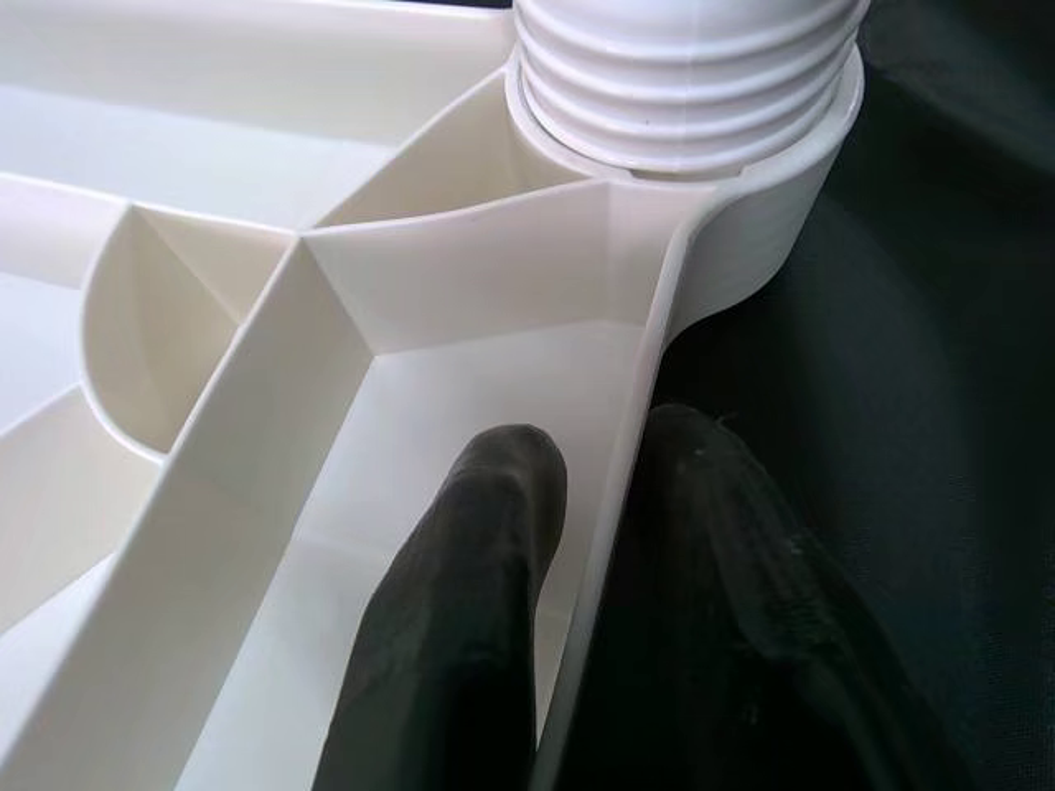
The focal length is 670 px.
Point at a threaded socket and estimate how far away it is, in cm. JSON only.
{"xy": [686, 83], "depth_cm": 9.5}
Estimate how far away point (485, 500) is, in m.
0.07
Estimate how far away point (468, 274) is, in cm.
13.4
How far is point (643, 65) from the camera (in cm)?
9.4
